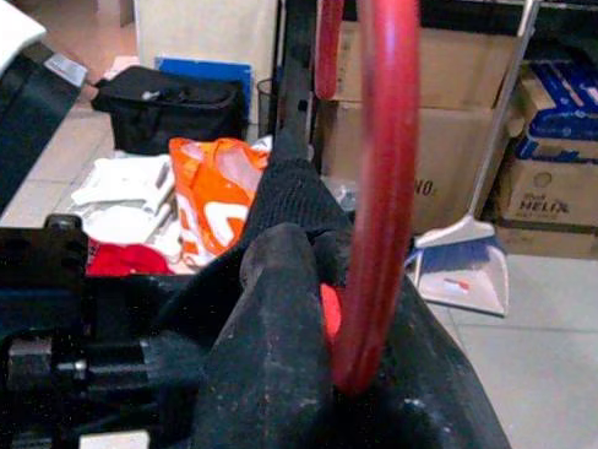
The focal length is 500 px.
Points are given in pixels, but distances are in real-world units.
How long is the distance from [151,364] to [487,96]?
3.840ft

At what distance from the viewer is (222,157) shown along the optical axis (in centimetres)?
107.7

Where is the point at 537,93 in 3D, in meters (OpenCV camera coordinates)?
(0.530, -0.291, 1.117)

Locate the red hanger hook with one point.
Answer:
(375, 146)

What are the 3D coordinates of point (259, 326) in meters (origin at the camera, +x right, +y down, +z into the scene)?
(-0.005, 0.013, 0.062)

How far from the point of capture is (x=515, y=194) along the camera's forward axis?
3.812 feet

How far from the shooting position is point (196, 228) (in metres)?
1.05

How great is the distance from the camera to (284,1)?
101.8 centimetres

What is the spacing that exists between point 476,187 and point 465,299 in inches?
9.75

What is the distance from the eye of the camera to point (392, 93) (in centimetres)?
5.1

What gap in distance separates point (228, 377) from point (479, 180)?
1.12m

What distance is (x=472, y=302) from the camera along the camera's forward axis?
1.10 meters

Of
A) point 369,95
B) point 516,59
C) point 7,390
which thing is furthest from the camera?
point 516,59

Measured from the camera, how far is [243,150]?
106.9cm

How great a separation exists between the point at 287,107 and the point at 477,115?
428 millimetres

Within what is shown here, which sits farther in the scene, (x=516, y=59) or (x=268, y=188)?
(x=516, y=59)

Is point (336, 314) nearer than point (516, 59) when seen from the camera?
Yes

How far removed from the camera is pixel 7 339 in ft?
0.35
